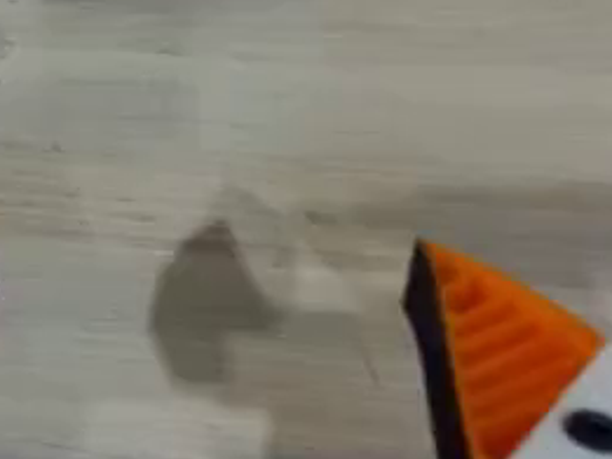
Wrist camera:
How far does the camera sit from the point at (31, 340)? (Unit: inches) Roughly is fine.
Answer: roughly 15 in
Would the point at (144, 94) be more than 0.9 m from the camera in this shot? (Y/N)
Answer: N
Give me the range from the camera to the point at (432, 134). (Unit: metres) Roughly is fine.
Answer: roughly 0.39 m
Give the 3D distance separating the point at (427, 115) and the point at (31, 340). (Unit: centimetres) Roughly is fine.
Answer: roughly 21 cm
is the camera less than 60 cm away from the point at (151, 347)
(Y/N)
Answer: Y
